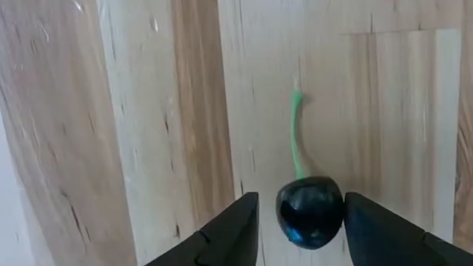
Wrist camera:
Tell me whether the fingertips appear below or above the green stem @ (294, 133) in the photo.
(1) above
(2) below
2
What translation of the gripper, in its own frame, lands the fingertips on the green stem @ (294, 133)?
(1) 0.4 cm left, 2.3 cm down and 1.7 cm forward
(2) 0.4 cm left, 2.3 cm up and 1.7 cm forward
2
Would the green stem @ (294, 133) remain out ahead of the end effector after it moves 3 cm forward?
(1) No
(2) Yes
1
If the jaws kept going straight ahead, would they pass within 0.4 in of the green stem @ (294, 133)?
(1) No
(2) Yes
1
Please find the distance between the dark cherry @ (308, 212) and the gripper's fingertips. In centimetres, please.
0.6 cm.
